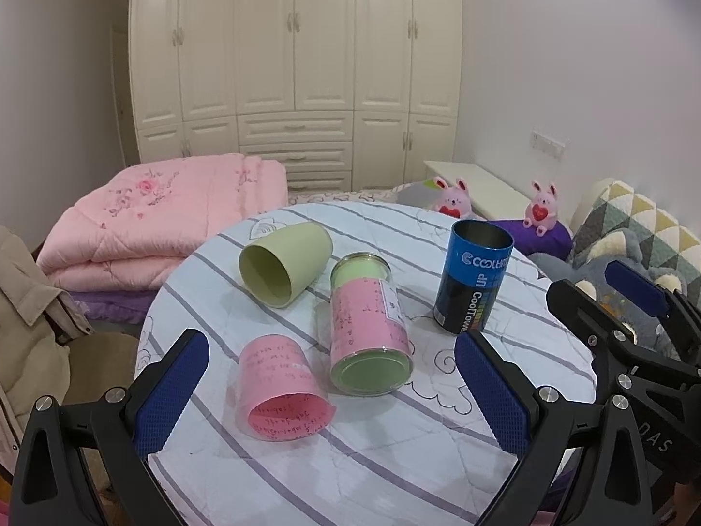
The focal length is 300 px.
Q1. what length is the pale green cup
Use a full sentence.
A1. The longest measurement of the pale green cup is around 116 millimeters.

